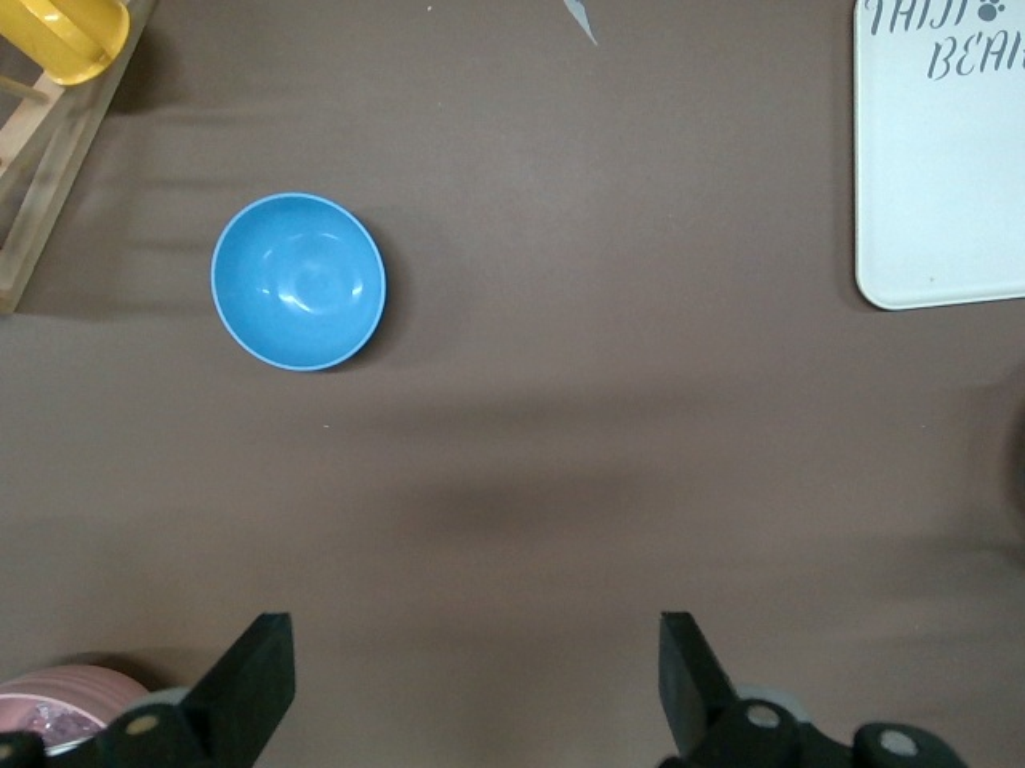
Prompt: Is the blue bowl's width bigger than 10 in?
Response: no

